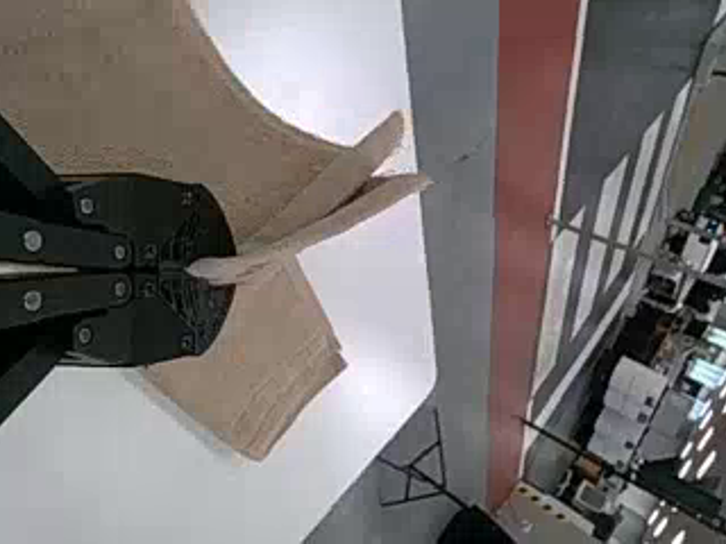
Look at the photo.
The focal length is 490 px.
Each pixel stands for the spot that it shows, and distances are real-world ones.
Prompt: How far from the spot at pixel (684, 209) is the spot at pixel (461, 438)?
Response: 6.69 m.

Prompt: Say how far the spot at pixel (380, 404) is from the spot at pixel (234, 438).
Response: 0.30 m.

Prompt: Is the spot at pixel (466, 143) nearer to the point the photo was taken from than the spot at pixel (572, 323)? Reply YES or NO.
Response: YES.

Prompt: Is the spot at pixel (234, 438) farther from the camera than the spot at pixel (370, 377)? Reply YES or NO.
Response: NO.

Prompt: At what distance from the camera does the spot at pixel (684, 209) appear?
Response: 7.95 m.

